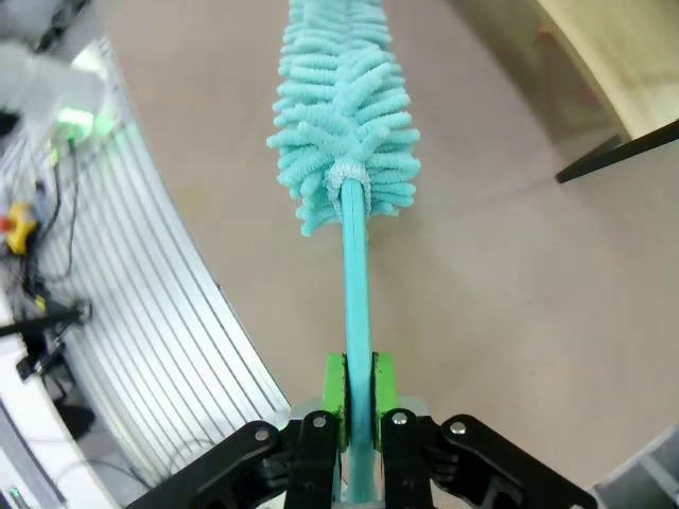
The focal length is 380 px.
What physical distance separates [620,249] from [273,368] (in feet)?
1.442

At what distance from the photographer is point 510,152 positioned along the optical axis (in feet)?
1.244

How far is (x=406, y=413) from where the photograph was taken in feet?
0.354

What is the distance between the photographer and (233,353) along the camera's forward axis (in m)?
0.593

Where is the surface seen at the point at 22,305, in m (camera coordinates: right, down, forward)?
(-0.695, 0.096, 0.636)

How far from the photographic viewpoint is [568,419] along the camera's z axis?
1.278 feet

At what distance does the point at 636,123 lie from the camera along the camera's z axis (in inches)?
8.24

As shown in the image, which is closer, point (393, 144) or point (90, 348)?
point (393, 144)

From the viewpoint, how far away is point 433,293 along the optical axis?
406 millimetres

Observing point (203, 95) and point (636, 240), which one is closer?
point (636, 240)

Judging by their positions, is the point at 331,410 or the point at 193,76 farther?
the point at 193,76

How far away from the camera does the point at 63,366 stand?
654 millimetres

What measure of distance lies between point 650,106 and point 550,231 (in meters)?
0.193

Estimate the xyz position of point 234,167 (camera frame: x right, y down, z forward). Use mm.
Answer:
(-122, -112, 432)

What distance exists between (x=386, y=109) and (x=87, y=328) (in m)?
0.730

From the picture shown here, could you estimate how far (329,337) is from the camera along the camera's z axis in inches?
16.93

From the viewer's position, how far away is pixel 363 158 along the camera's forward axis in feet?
0.526

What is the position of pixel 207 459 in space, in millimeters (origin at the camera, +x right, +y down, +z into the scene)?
(-35, 53, 90)

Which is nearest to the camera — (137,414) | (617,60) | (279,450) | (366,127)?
(279,450)

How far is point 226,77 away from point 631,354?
614mm

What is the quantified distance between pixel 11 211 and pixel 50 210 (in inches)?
4.18

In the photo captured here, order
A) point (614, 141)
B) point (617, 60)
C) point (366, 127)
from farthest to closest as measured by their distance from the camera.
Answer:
point (614, 141), point (617, 60), point (366, 127)

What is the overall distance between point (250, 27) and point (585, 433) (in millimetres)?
675
